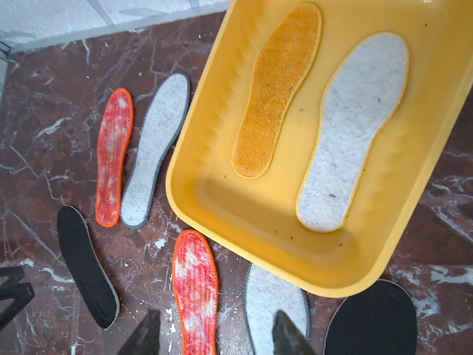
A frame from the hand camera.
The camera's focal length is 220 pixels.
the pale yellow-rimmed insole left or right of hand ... Right.
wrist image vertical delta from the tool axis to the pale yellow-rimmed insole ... 3.5 centimeters up.
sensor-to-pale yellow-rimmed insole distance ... 26.3 centimeters.
